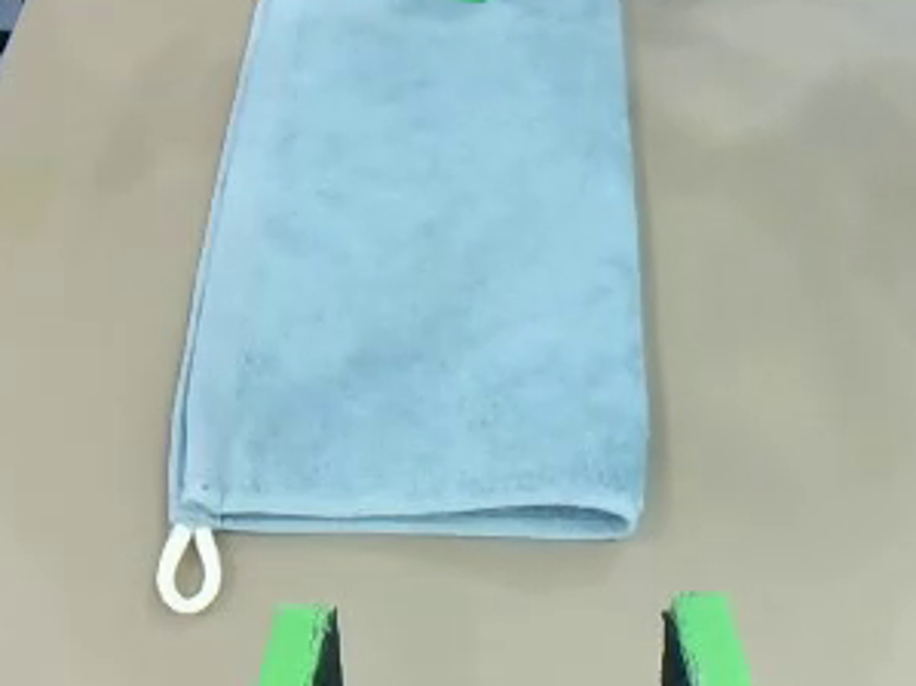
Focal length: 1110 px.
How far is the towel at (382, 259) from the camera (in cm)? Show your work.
Physical span ≈ 17.9 cm
Edges: (204, 251), (641, 272)
Span in pixels = √((641 − 204)² + (272 − 251)²) = 438 px
Distance = focal length × physical span / span in pixels = 1110 × 17.9 / 438 = 45.4 cm
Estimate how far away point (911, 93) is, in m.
0.540
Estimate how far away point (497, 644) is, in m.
0.372
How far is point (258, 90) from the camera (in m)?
0.487
